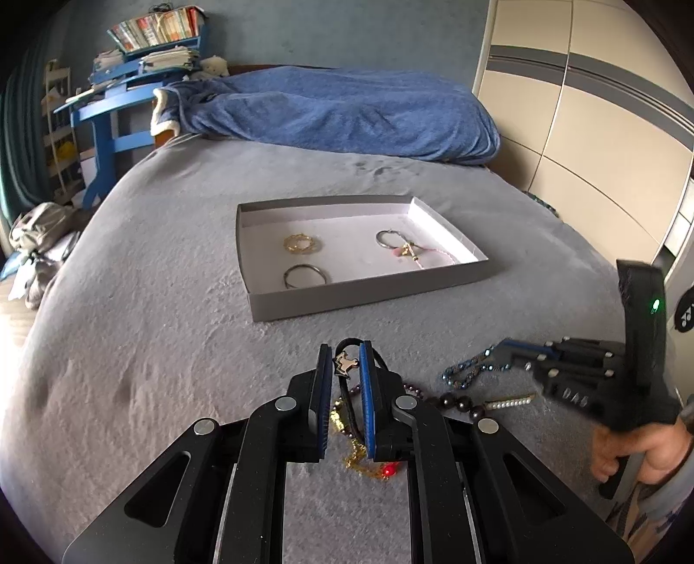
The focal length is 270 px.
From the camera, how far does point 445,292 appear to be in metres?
0.31

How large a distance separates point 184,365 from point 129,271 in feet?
0.53

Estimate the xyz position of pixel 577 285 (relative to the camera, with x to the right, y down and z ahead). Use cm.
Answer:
(45.6, -0.3, 38.4)

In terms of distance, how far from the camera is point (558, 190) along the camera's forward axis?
1.08 metres

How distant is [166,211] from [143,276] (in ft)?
0.57

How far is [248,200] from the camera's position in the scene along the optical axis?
42.0 centimetres

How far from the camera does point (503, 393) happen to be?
0.672ft

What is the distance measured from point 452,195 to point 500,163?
4.323 ft

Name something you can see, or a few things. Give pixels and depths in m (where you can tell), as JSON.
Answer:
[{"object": "black cord bracelet", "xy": [344, 392]}, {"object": "dark hoop", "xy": [305, 276]}, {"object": "grey bed", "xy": [143, 313], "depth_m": 0.209}, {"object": "pink chain", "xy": [405, 245]}, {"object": "tray", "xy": [368, 293], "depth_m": 0.258}]

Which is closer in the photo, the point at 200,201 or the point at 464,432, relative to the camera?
the point at 464,432

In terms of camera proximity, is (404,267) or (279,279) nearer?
(279,279)

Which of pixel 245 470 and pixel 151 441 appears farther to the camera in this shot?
pixel 151 441

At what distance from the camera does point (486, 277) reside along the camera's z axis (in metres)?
0.35

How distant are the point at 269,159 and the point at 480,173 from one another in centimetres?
80.0

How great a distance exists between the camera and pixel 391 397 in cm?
8.4

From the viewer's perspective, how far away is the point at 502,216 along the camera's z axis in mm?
579

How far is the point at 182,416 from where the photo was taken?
0.15 m

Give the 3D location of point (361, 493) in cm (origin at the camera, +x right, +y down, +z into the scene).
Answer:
(0.9, 13.4, 13.6)
